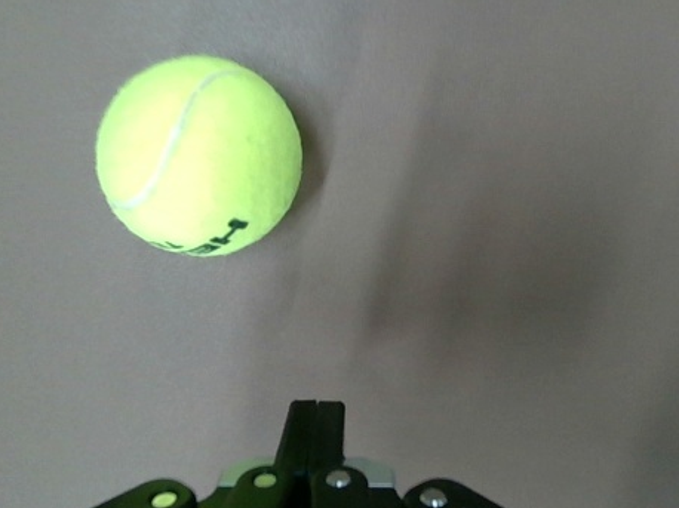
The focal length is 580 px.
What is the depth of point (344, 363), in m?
0.229
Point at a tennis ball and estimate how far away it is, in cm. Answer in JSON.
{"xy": [196, 136], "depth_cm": 16.3}
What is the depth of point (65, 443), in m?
0.232
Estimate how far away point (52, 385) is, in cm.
22.9
